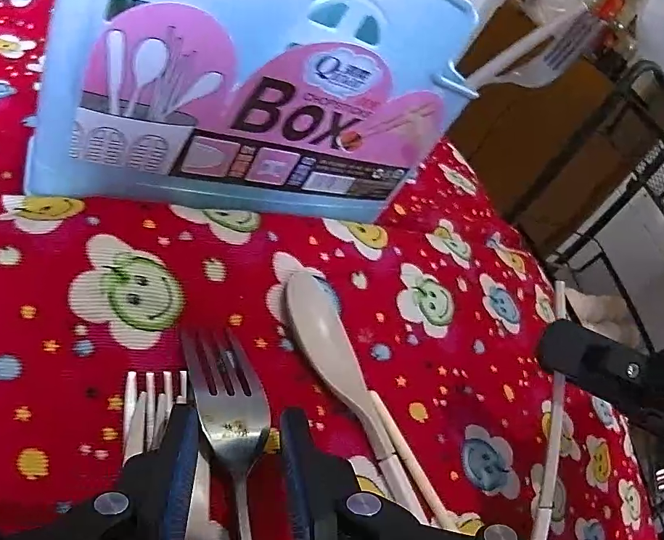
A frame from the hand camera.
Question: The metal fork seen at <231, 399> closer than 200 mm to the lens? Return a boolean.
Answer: True

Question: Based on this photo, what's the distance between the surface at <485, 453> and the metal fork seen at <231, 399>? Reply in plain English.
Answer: Around 127 mm.

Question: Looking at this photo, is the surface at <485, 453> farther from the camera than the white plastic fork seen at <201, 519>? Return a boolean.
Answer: True

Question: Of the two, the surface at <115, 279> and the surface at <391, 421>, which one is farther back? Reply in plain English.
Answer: The surface at <391, 421> is more distant.

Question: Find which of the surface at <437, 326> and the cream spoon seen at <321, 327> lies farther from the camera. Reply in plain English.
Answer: Looks like the surface at <437, 326>.

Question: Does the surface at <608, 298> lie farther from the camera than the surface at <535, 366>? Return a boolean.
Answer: True

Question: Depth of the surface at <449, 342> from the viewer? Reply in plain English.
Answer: Maybe 223 mm.

